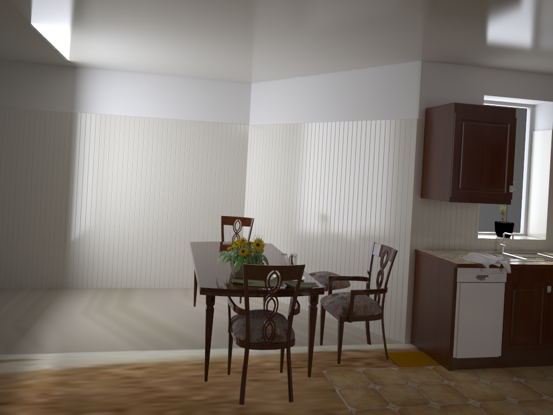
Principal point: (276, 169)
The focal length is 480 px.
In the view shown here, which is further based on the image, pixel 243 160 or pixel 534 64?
pixel 243 160

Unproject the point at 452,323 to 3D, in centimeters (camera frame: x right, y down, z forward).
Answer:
(132, 116, 358)

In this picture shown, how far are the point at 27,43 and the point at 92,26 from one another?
1082 mm

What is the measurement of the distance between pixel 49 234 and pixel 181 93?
2.13 meters

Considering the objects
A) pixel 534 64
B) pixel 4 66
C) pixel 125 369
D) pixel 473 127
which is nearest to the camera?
pixel 125 369

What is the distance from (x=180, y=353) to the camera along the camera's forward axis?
3.65m

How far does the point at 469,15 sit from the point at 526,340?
2.53m

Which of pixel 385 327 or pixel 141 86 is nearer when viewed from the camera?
pixel 385 327

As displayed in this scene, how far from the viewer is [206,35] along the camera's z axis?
3.70m

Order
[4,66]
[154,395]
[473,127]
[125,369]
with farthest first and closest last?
[4,66], [473,127], [125,369], [154,395]

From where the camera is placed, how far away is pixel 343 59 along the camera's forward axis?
4232mm

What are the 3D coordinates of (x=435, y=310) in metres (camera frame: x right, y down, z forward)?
(1.26, 1.12, 3.80)

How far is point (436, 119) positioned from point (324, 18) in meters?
1.44

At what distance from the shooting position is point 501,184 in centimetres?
380

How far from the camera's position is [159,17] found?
330cm

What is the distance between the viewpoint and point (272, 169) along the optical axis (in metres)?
5.39

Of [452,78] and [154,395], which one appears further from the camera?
[452,78]

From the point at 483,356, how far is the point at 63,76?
4.90 m

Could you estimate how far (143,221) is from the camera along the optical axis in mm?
5456

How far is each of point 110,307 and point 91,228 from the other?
3.46 feet

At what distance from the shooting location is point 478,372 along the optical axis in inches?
141

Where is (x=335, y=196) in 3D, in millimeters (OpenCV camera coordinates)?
(586, 274, 4729)

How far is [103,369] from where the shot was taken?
10.8 ft
